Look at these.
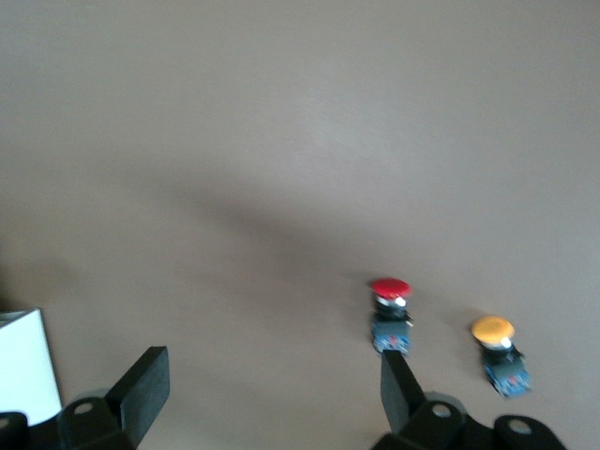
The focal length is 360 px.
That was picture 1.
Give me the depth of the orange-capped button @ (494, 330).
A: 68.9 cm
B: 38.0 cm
B: 38.0 cm
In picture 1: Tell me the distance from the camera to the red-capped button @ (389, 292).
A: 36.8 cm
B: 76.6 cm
A: 36.8 cm
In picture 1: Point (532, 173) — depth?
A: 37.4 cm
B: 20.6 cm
A: 37.4 cm
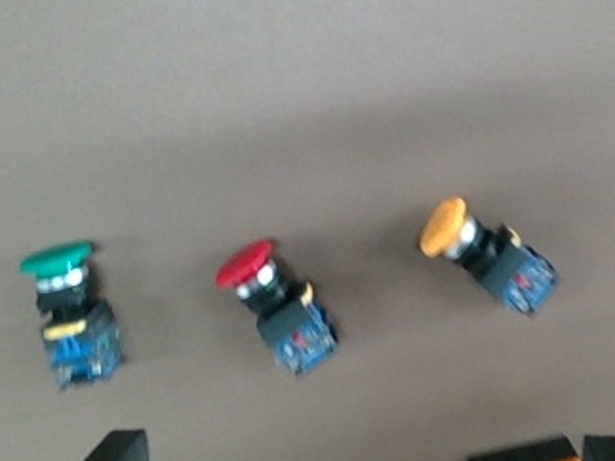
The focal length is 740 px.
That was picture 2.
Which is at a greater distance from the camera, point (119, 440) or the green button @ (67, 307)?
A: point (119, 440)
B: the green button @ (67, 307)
B: the green button @ (67, 307)
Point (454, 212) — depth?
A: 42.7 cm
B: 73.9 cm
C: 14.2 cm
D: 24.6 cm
A: 42.7 cm
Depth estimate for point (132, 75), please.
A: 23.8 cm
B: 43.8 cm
B: 43.8 cm
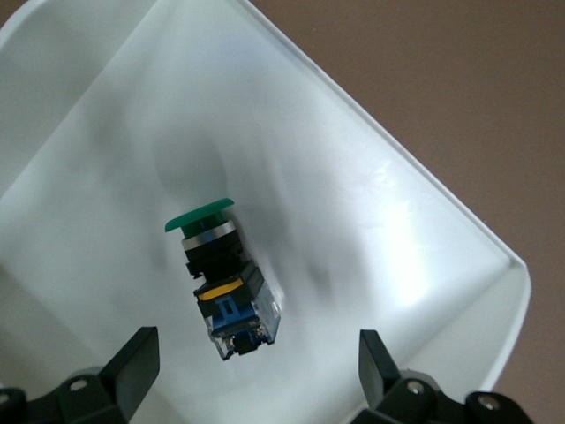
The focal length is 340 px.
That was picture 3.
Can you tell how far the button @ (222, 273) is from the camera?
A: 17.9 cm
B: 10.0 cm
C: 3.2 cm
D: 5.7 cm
A: 17.9 cm
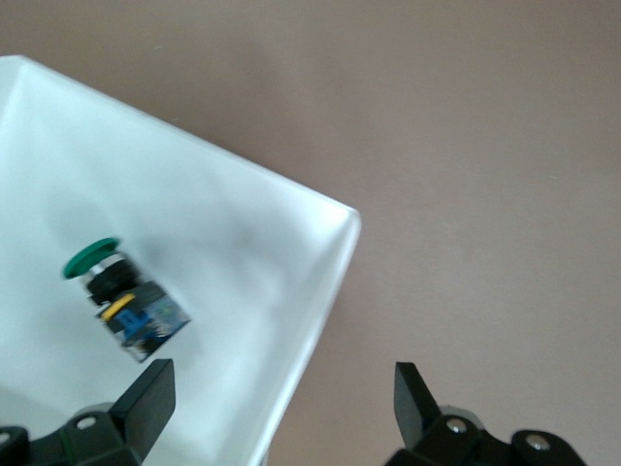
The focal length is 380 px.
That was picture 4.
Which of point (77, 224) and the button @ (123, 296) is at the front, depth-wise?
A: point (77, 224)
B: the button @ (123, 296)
B: the button @ (123, 296)
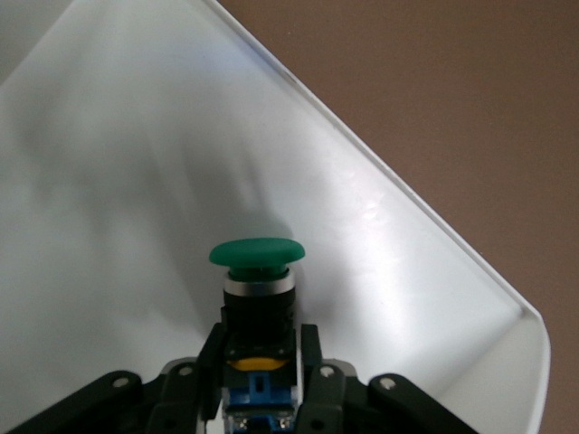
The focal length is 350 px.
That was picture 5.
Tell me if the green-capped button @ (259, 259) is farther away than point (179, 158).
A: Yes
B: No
B: No
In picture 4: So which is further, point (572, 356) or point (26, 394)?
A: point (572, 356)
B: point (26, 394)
A: point (572, 356)
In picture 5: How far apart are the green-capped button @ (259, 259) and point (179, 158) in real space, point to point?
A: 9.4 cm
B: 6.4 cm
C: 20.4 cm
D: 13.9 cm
B: 6.4 cm
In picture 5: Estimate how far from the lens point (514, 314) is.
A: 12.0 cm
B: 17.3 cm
B: 17.3 cm
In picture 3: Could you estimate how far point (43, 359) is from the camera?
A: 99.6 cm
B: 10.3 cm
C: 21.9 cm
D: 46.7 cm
C: 21.9 cm
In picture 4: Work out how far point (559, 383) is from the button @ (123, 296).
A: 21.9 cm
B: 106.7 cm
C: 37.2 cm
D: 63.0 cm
C: 37.2 cm
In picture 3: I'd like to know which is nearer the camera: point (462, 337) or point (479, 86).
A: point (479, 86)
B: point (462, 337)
B: point (462, 337)
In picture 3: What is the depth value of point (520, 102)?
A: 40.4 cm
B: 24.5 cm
B: 24.5 cm
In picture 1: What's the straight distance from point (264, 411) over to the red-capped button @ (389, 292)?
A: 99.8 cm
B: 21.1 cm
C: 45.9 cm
B: 21.1 cm
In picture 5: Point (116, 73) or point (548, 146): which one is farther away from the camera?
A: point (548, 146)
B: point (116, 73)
A: point (548, 146)
